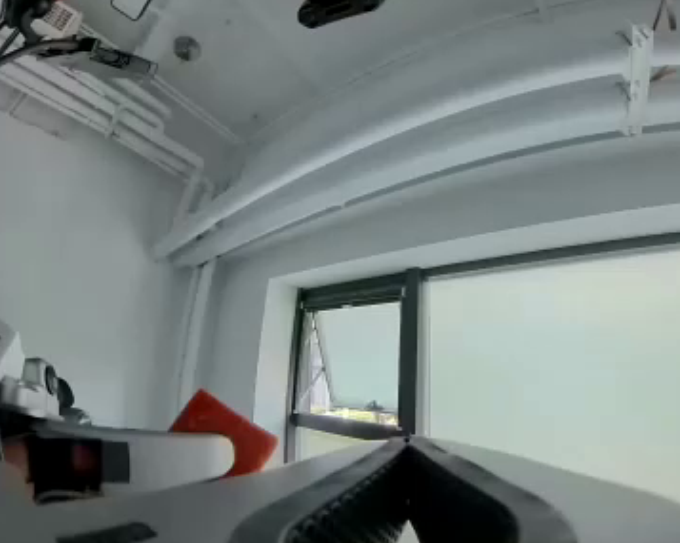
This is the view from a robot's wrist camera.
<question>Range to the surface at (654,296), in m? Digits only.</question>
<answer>0.757</answer>
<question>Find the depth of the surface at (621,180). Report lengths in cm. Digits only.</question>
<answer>72.2</answer>
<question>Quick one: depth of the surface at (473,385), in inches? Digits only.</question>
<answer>46.6</answer>
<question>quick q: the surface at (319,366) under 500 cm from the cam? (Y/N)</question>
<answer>Y</answer>
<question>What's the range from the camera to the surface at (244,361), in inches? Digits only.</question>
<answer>71.9</answer>
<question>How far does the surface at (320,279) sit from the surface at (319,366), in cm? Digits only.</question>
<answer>65.5</answer>
